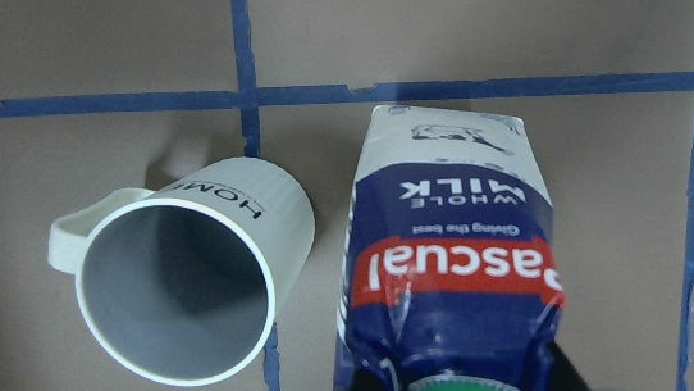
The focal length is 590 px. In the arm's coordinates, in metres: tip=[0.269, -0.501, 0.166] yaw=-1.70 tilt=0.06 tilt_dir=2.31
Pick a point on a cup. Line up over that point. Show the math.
Cup: pixel (186, 268)
Spot straight below the gripper: (447, 210)
Error right in the picture ~ -0.141 m
Error up in the picture ~ -0.024 m
Picture right, in the arm's axes = (cos(yaw), sin(yaw)) = (cos(-1.70), sin(-1.70)) = (-0.129, -0.992)
Picture up, in the arm's axes = (-sin(yaw), cos(yaw)) = (0.992, -0.129)
Move = error right * picture right + error up * picture up = -0.141 * (-0.129, -0.992) + (-0.024) * (0.992, -0.129) = (-0.006, 0.143) m
Target = tip + move = (0.269, -0.501) + (-0.006, 0.143) = (0.263, -0.358) m
Distance to move = sqrt((-0.006)**2 + 0.143**2) = 0.143 m
Lined up before moving (within 0.02 m)? 0.143 >= 0.02, so no
